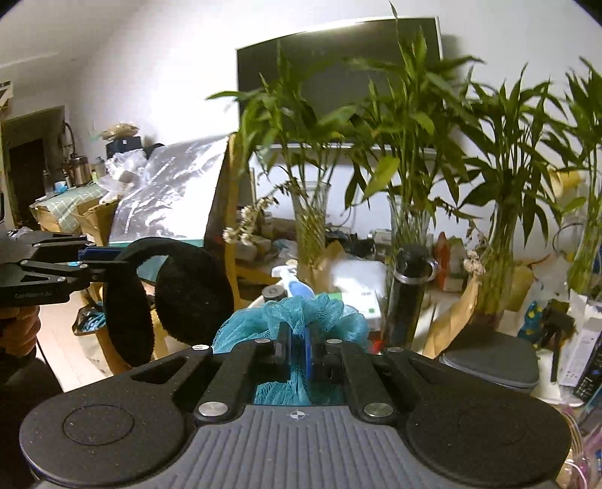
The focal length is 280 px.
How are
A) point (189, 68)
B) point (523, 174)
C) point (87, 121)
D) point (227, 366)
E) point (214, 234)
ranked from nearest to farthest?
point (227, 366)
point (523, 174)
point (214, 234)
point (189, 68)
point (87, 121)

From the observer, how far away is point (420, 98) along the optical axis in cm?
40.9

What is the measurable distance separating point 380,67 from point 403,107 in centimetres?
10.9

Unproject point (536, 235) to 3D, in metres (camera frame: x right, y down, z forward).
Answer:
(0.883, -0.097, 0.767)

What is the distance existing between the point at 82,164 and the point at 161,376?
8.196 ft

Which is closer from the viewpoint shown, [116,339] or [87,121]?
[116,339]

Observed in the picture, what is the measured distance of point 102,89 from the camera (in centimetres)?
184.3

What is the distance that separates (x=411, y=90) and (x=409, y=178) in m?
0.172

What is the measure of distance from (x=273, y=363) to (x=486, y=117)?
61.2 centimetres

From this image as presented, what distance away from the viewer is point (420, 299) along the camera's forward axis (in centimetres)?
46.8

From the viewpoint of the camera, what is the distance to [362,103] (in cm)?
50.4

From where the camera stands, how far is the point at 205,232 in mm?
769

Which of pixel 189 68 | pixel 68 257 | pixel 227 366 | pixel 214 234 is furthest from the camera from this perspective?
pixel 189 68

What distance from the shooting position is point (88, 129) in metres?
2.155

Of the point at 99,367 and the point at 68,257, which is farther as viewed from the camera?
the point at 99,367

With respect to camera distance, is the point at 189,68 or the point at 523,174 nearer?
the point at 523,174

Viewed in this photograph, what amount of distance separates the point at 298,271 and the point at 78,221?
117.0cm

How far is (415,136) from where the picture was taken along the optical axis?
1.499 feet

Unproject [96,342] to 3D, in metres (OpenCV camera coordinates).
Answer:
(-0.816, 0.326, 0.896)

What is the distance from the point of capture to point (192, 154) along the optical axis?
91.5 cm

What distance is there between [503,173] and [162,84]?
1.919 m

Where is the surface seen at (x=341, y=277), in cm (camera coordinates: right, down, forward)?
(10.6, 3.9, 69.0)

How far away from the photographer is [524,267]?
2.049ft
